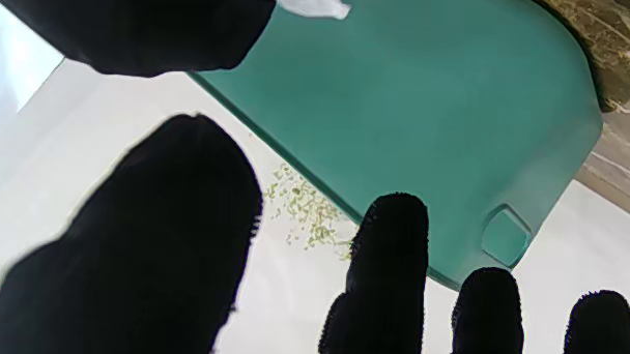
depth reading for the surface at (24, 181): 1.060 m
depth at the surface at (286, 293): 0.753 m
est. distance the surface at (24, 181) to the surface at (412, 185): 0.943 m
